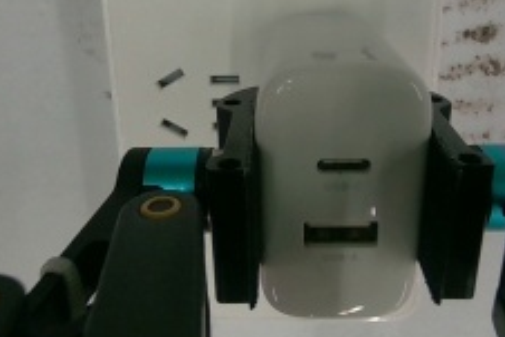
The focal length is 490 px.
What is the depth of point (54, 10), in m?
0.151
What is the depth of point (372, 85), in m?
0.081
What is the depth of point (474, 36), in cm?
15.2
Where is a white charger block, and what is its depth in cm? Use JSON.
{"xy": [342, 101], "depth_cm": 8.2}
